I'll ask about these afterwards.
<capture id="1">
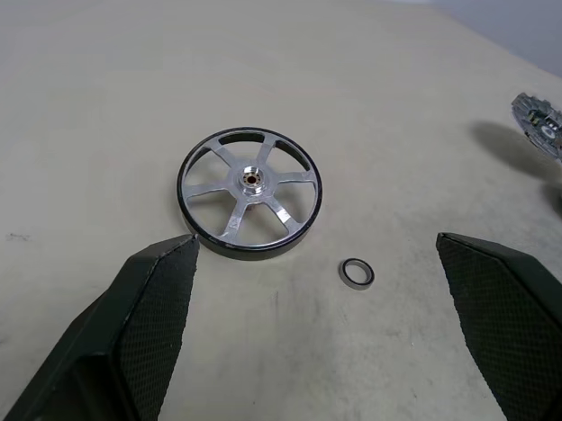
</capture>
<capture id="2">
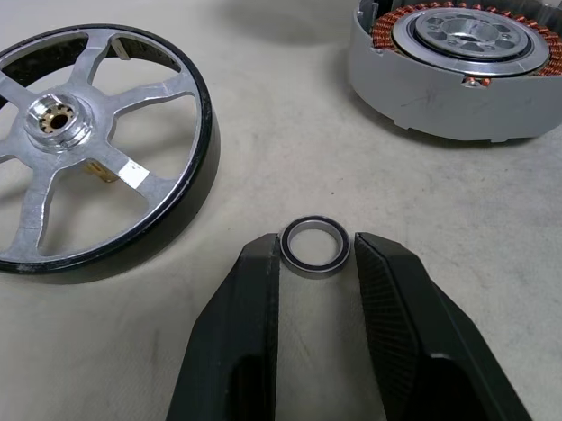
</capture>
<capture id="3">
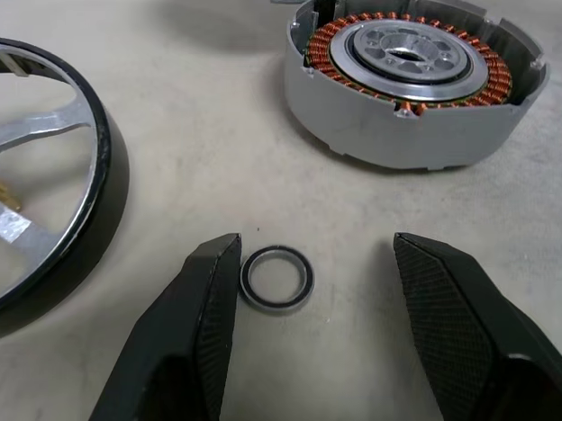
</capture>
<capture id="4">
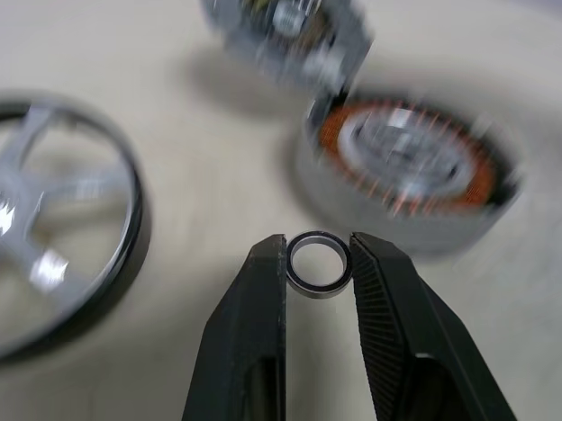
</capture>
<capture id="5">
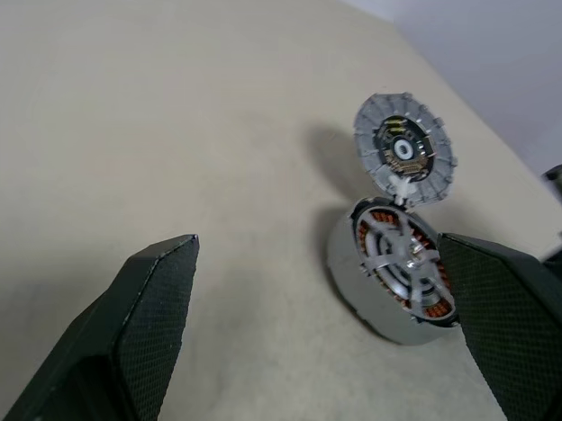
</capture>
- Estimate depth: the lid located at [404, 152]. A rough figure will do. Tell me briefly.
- It's about 25 cm away.
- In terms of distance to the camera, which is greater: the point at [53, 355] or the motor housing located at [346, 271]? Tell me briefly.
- The motor housing located at [346, 271] is farther.
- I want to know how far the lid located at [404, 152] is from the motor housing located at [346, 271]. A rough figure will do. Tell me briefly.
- ~11 cm
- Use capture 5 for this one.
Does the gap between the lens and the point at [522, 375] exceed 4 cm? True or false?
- True
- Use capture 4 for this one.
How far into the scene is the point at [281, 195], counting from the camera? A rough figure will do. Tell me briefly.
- Roughly 15 cm.
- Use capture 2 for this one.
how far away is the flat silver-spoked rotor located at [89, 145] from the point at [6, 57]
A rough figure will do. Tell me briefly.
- That's roughly 5 cm.
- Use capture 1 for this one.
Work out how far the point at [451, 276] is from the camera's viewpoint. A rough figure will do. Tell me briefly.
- Roughly 10 cm from the viewpoint.
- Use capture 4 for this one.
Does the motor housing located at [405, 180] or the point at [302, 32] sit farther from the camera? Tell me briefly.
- The point at [302, 32] is farther.
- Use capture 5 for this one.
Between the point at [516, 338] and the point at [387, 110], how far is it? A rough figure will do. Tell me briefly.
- 21 cm
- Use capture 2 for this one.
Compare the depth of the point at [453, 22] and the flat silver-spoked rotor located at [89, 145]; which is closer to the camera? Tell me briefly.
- It looks like the flat silver-spoked rotor located at [89, 145] is nearer.
